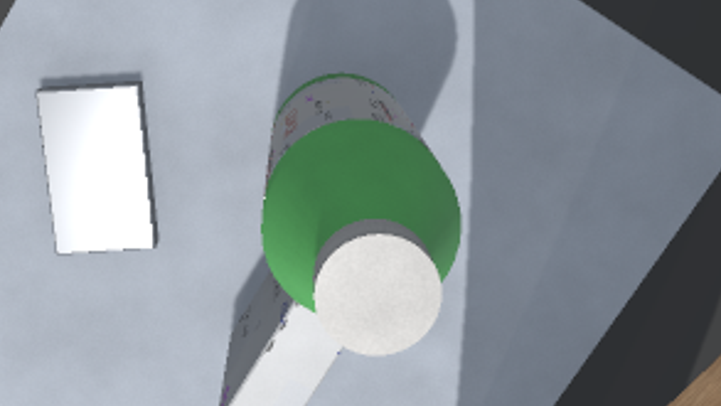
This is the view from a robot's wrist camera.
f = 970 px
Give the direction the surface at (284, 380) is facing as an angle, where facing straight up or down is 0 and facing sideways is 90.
Roughly 0°.
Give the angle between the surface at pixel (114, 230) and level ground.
Roughly 0°.
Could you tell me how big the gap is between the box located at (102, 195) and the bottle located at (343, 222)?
Roughly 2.0 in.
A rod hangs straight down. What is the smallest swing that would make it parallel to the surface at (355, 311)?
Roughly 90°.
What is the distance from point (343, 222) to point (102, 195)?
Roughly 6.9 in.
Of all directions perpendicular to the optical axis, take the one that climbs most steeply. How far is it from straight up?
Roughly 74°.
